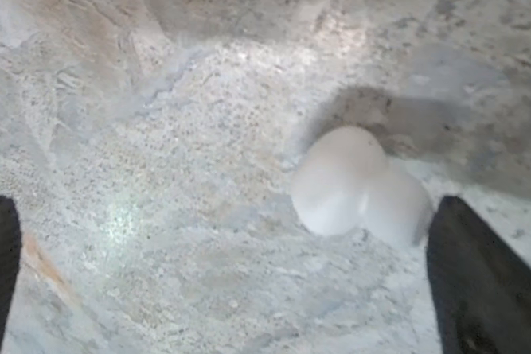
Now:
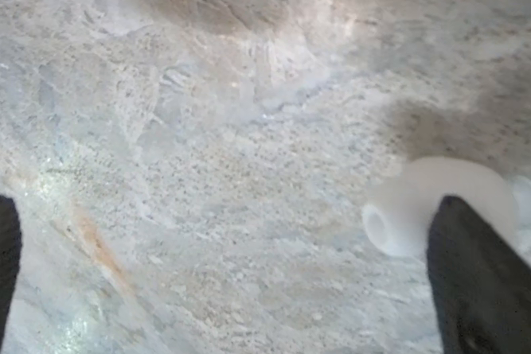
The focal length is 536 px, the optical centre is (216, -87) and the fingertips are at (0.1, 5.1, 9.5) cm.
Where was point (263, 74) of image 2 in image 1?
[134, 65]
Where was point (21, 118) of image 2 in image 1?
out of view
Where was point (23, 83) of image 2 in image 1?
out of view
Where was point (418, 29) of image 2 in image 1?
[246, 0]
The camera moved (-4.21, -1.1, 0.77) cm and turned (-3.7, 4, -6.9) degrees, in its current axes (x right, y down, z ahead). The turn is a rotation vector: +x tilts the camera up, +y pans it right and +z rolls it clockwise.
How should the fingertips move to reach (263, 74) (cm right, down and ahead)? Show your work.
In image 1: (134, 65)
Lens distortion: small
With the camera's turn undone = (134, 65) rotated by (3.7, -4, 6.9) degrees = (81, 17)
Parallax in x = 81 - 263 = -182 px
Pixels from centre = 81 - 216 = -135 px
Depth = (focal length * move right - pixels from centre * move ahead) / parallax = (536 * (-4.21) - (-135) * 0.77) / (-182) = (-2256.56 - (-103.95)) / (-182) = -2152.61 / (-182) = 11.8 cm
Right of the camera ~ 1.0 cm
Down from the camera ~ 3.3 cm
Offset = (right, down, depth) - fingertips = (1.0, 3.3, 11.8) - (0.1, 5.1, 9.5) = (0.9, -1.8, 2.3) cm
Between the fingers? no
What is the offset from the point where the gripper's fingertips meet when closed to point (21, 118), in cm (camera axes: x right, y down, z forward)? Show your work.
In image 1: out of view, so can't triangulate
Depth by eye ~ 15.3 cm
Right of the camera ~ -5.6 cm
Down from the camera ~ 5.4 cm
Offset = (right, down, depth) - fingertips = (-5.6, 5.4, 15.3) - (0.1, 5.1, 9.5) = (-5.7, 0.3, 5.8) cm
Between the fingers? no
